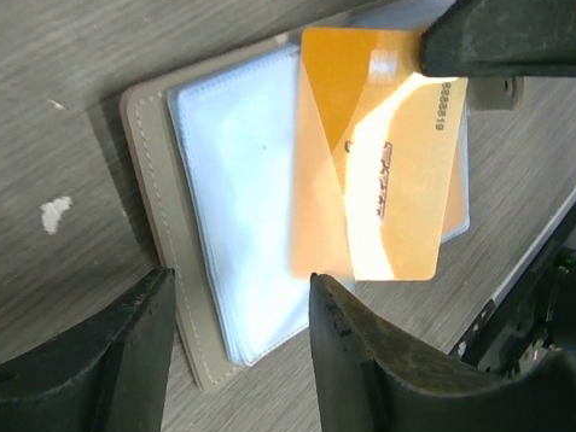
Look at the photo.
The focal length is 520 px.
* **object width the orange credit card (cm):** 5.5
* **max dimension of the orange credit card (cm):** 8.2
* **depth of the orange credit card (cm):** 17.0
